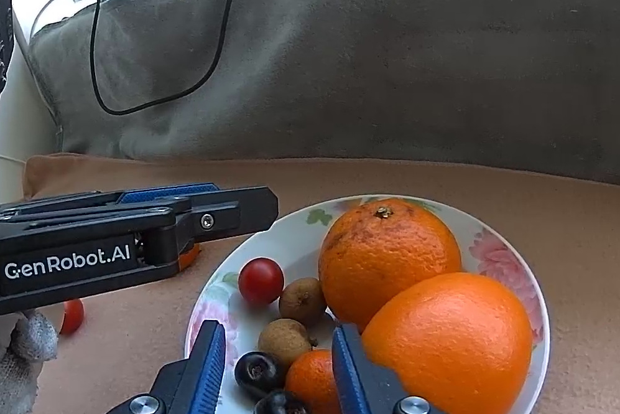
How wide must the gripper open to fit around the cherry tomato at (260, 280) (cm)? 2.5 centimetres.
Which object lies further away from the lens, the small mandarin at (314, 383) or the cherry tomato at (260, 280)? The cherry tomato.
